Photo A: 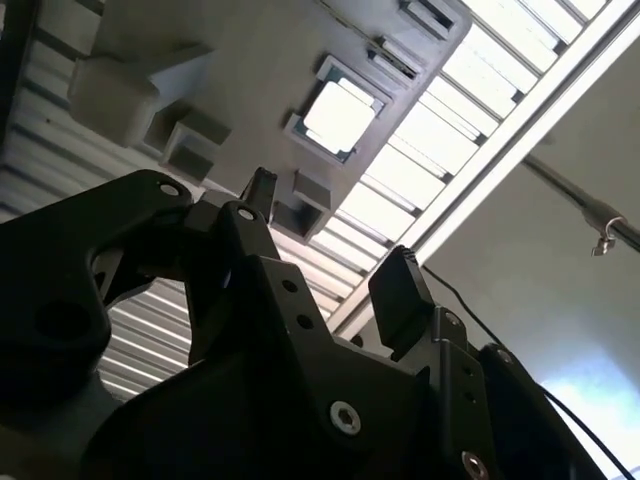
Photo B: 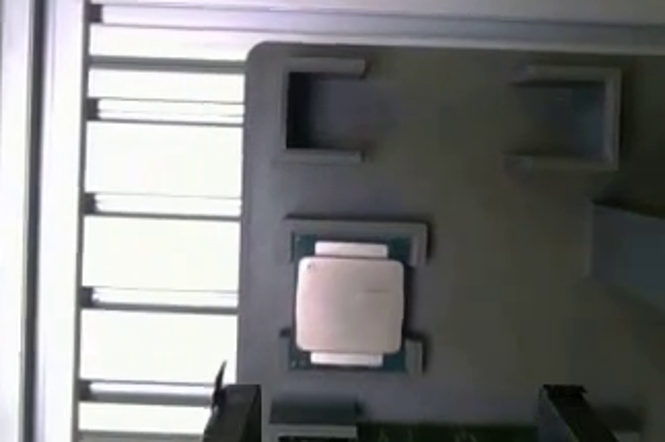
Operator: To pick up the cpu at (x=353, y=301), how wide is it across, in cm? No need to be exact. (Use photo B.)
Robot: 4 cm.
